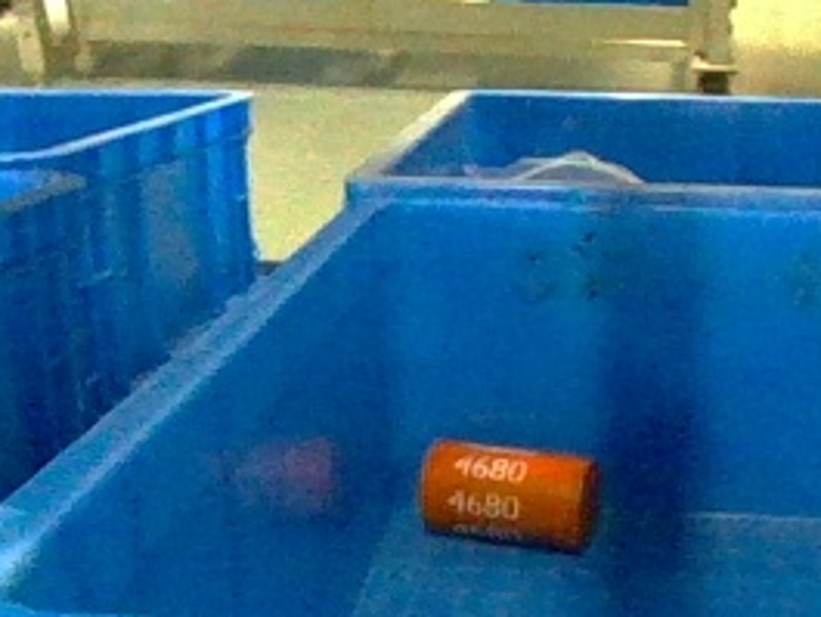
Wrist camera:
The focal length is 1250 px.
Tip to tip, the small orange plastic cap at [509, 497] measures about 8.6 centimetres.
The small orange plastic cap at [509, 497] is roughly 4.7 centimetres across.
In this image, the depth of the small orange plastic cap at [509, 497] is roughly 58.4 centimetres.
